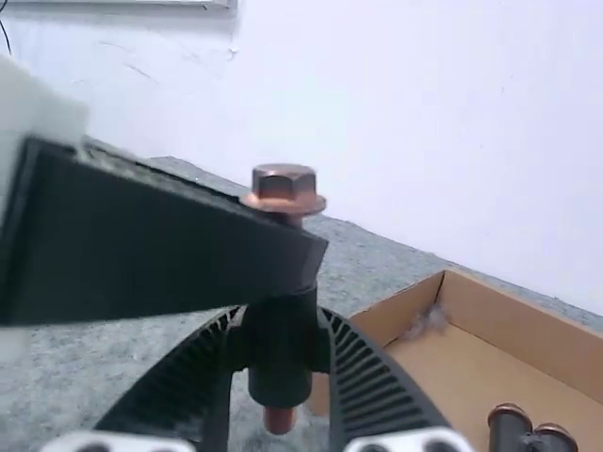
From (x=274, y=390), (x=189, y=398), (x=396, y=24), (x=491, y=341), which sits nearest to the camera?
(x=189, y=398)

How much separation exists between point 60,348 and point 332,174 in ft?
1.175

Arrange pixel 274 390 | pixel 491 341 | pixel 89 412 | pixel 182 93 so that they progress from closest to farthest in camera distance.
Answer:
pixel 274 390
pixel 89 412
pixel 491 341
pixel 182 93

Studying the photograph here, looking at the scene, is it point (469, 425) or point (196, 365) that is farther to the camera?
point (469, 425)

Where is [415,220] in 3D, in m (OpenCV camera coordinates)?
(0.119, -0.007, 0.478)

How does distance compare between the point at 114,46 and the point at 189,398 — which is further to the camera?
the point at 114,46

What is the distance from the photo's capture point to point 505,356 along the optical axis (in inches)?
11.86

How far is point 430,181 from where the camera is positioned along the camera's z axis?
0.459 metres

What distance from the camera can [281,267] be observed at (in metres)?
0.101

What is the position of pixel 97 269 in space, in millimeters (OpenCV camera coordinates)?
(-33, 7, 65)

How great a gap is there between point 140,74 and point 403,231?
523 millimetres

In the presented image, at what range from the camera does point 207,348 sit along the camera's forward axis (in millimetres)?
102

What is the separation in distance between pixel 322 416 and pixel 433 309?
0.471 ft

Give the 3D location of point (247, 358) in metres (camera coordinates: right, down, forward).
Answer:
(-0.018, 0.036, 0.117)

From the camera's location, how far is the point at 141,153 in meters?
0.762

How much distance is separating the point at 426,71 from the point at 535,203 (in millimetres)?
171

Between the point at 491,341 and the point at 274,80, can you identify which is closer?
the point at 491,341

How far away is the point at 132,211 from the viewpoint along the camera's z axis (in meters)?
0.067

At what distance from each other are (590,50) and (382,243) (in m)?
0.260

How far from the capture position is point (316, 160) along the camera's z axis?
542mm

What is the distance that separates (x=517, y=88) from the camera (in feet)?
1.286

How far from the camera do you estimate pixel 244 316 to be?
4.58 inches

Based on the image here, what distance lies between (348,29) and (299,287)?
1.455 ft
